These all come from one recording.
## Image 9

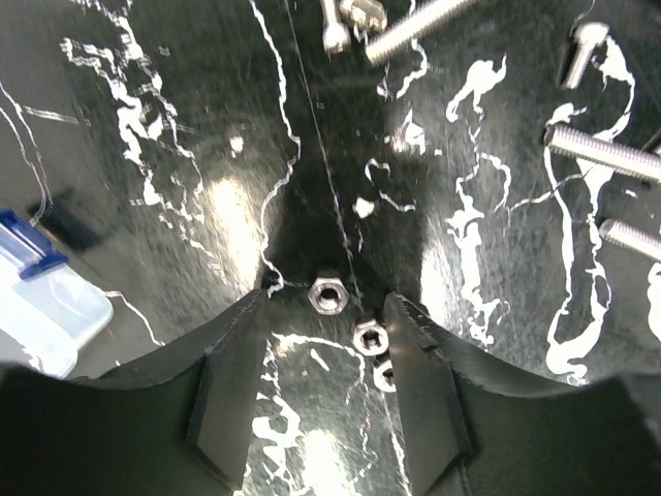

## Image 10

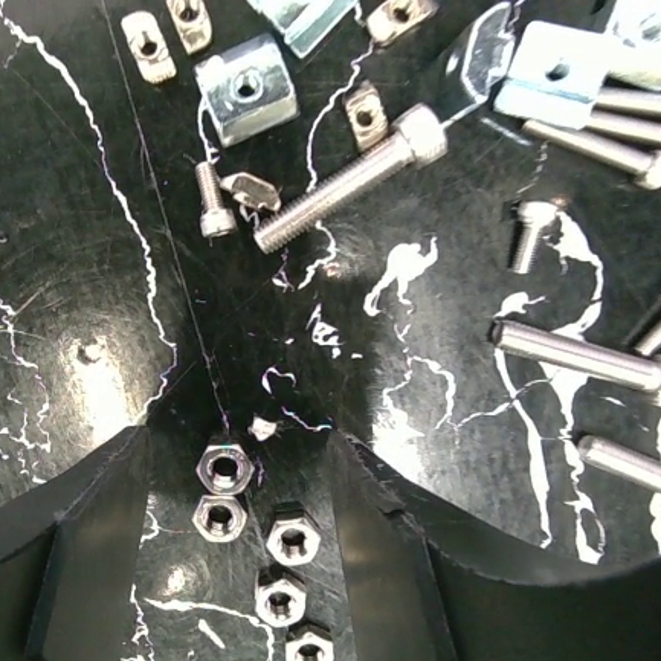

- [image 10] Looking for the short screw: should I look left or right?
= left
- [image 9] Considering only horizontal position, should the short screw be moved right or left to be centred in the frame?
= left
